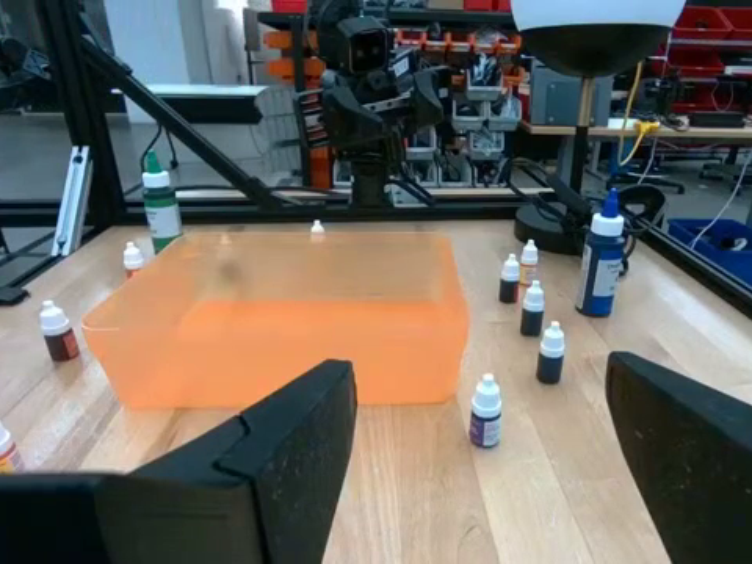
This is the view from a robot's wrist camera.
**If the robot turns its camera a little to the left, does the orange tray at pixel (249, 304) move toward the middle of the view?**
yes

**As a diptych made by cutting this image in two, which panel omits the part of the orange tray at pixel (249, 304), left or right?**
right

